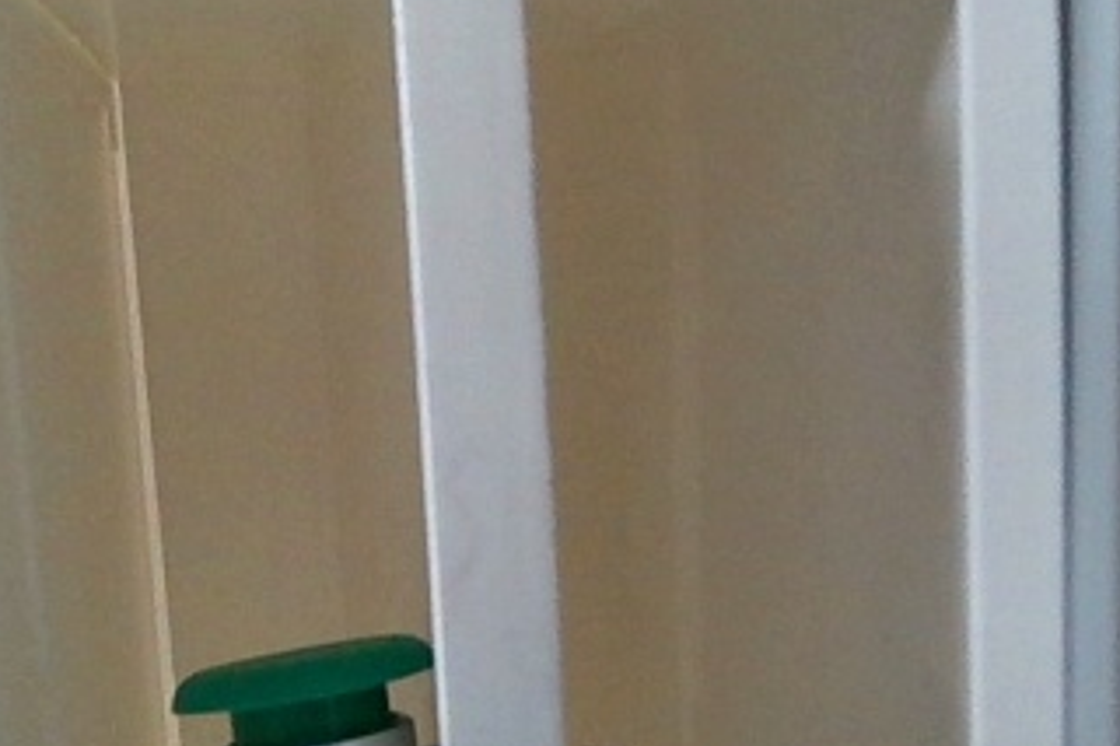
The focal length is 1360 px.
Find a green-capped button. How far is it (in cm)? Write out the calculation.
Position in the image: (306, 698)
Opposite edges: (297, 653), (314, 742)
Size in the image = √((314 - 297)² + (742 - 653)²) = 91 px
Physical size ≈ 1.3 cm
Depth = focal length · physical size / size in the image = 1360 · 1.3 / 91 = 19.4 cm
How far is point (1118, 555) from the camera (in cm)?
16.2
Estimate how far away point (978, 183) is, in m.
0.161
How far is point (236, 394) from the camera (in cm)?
41.2
